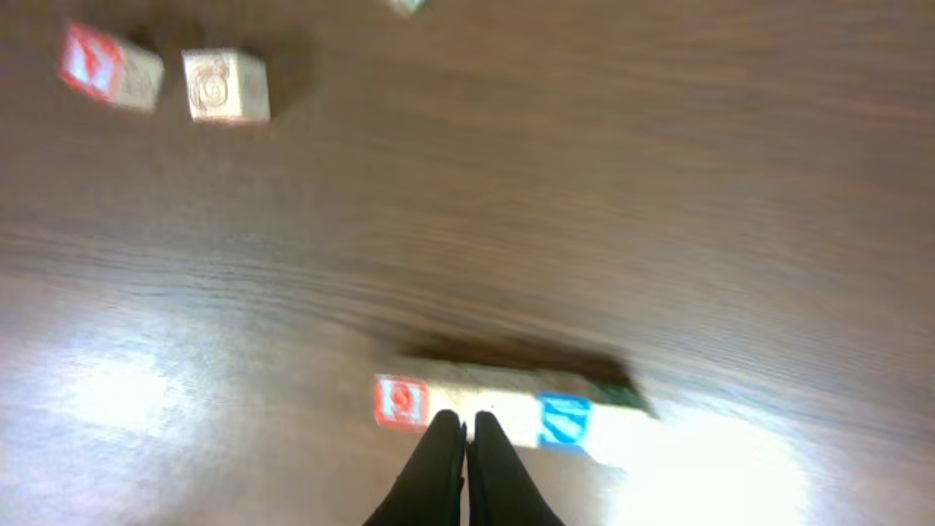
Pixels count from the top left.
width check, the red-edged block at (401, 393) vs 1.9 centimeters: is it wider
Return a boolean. True
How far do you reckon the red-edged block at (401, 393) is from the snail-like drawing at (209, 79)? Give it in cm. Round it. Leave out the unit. 19
